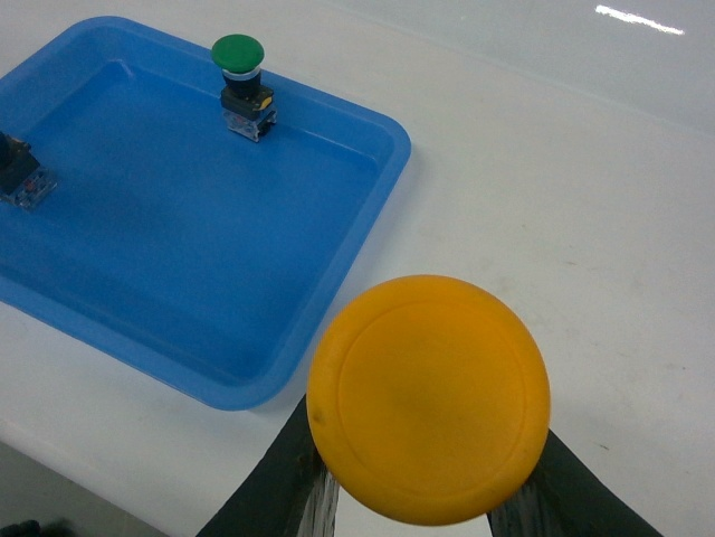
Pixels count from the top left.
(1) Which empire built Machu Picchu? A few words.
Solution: The Inca Empire
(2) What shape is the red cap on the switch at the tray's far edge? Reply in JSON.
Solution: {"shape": "round", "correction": "the cap is green, not red"}
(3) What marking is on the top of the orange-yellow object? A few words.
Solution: A faint circular ridge
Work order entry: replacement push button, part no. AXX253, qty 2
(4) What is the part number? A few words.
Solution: AXX253
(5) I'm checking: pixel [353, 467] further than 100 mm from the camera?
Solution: nope
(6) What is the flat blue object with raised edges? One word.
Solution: Tray
